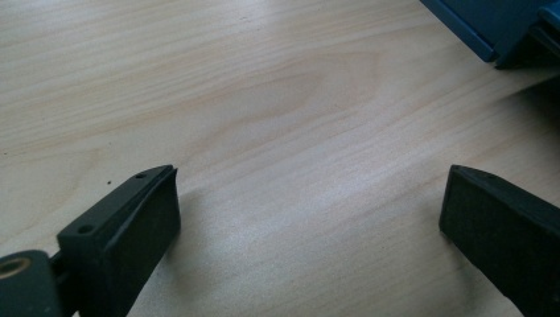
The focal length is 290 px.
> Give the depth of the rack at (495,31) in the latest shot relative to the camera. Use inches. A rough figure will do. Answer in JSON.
{"result_in": 5}
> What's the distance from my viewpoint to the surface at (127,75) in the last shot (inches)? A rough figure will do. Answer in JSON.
{"result_in": 5}
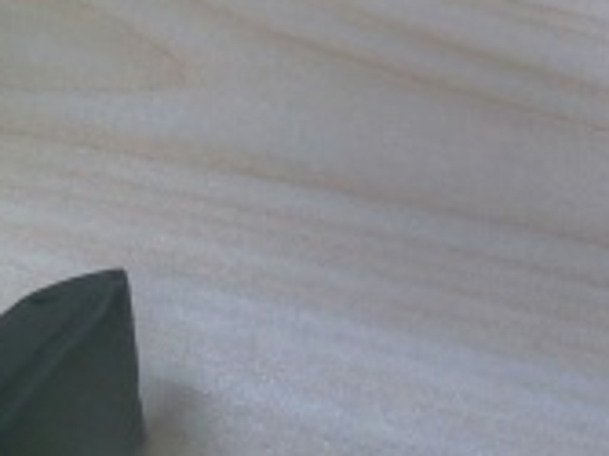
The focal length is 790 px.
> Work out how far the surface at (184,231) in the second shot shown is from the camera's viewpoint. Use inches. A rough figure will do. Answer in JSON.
{"result_in": 5}
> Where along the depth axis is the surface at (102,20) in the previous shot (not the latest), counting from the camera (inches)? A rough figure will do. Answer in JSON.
{"result_in": 6}
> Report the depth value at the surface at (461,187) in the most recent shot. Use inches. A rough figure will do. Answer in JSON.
{"result_in": 5}
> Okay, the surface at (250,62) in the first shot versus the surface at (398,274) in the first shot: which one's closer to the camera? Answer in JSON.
{"result": "surface at (398,274) in the first shot"}
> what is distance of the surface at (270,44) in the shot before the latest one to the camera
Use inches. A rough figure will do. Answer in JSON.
{"result_in": 5}
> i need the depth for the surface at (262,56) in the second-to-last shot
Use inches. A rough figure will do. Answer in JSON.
{"result_in": 5}
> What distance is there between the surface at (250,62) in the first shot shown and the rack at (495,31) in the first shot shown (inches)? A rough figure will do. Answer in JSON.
{"result_in": 4}
